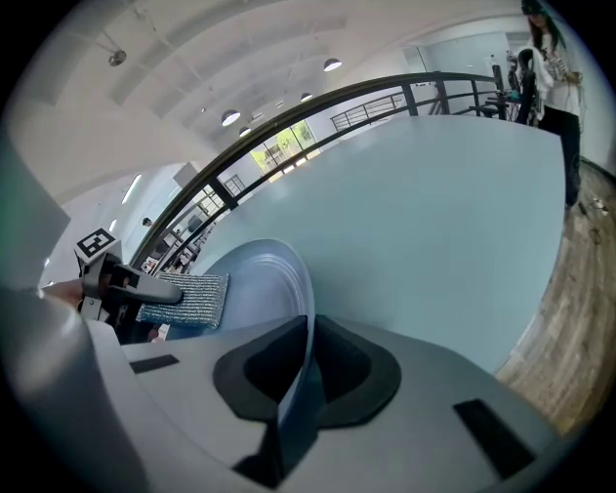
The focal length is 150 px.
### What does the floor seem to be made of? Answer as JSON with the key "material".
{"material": "wood or wood-look planks"}

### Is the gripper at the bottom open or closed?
It is closed on the edge of a plate.

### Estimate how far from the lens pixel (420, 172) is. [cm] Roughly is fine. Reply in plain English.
From the viewpoint of this photo, pixel (420, 172) is 19 cm away.

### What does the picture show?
A wrist-camera view shows a gripper holding a blue-grey plate over a pale table while another gripper holds a scrubber against it, with a person standing in the background.

